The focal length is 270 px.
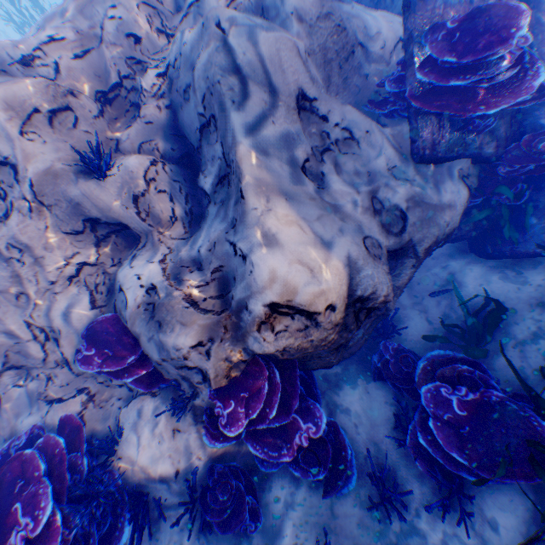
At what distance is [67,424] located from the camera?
3863mm

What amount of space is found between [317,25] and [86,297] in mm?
5447

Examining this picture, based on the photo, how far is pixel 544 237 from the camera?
4.65 meters

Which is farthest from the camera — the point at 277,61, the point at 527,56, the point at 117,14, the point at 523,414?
the point at 117,14

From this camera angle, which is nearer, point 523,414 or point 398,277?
point 523,414

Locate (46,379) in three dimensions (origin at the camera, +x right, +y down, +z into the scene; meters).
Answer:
(-3.45, 1.63, 4.16)

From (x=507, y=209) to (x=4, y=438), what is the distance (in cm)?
935

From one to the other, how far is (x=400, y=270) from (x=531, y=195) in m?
2.85

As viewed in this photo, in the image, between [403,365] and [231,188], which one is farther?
[403,365]

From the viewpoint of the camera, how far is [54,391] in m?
4.16

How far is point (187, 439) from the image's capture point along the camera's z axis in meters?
3.62

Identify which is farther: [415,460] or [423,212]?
[423,212]

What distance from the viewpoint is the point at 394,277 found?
4.16m

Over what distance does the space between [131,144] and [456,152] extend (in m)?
5.26

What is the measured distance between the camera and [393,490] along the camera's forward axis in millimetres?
3236

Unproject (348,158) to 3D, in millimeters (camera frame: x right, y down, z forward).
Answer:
(1110, -1656, 3969)

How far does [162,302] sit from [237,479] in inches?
99.3

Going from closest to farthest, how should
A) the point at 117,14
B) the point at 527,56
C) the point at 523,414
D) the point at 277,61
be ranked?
the point at 523,414 → the point at 277,61 → the point at 527,56 → the point at 117,14

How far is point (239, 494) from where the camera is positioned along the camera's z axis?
3453 millimetres

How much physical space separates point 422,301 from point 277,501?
4230 millimetres

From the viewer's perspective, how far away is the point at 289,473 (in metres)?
3.68

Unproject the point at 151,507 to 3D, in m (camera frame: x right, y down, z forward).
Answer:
(-1.54, 2.99, 3.46)

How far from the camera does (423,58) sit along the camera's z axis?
4.24 metres
